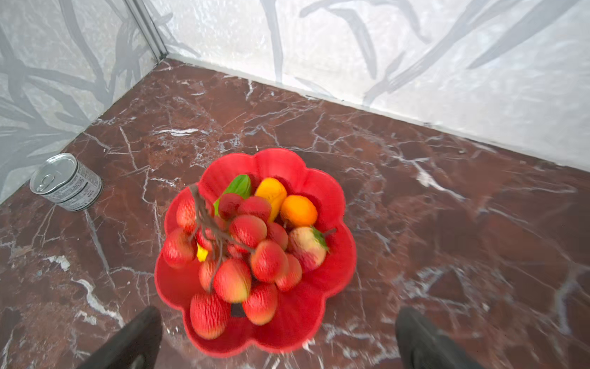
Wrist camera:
From the lens, the silver tin can at pixel (x=65, y=181) is about 35 centimetres away.
Between point (x=166, y=81) and point (x=529, y=353), the nearer to the camera turns out to be point (x=529, y=353).
In this image, the depth of point (x=268, y=6) is roughly 44 centimetres.
When point (x=510, y=18) and point (x=190, y=21) are compared by distance to the camera, the closer is point (x=510, y=18).
The image puts point (x=427, y=11) at a depth of 34 centimetres.
Point (x=514, y=361) is at a depth of 27 centimetres.
